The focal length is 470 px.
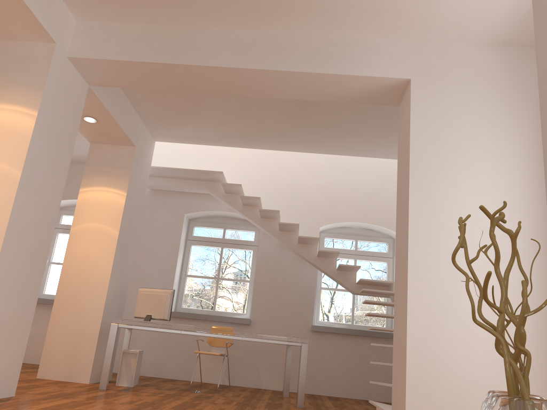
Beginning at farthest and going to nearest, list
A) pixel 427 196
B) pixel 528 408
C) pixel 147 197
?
pixel 147 197 → pixel 427 196 → pixel 528 408

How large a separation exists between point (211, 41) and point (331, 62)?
1125 mm

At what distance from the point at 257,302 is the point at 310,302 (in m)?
0.84

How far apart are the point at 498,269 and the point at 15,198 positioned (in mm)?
3650

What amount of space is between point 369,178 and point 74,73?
5.08 metres

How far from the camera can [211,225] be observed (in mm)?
8312

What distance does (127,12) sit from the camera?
4.31 m

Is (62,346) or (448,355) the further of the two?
(62,346)

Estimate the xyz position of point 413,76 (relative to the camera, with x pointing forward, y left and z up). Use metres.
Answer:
(4.19, -1.24, 1.14)

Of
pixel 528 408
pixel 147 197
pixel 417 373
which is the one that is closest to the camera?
pixel 528 408

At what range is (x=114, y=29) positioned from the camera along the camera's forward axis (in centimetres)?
446

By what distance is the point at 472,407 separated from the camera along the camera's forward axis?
3.39 m

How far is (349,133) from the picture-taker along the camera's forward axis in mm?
6218

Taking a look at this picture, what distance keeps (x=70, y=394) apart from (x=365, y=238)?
521 cm

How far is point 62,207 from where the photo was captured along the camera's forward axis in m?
8.53

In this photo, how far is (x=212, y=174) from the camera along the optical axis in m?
7.16

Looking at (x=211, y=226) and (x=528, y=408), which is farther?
(x=211, y=226)

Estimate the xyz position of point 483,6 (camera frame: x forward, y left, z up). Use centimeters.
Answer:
(381, -169, 160)

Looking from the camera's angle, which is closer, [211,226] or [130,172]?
[130,172]

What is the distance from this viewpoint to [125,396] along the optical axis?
4.72 metres

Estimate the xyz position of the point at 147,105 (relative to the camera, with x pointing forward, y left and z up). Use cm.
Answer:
(604, 160, 126)

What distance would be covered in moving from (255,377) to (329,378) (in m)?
1.14

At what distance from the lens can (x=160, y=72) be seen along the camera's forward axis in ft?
14.8
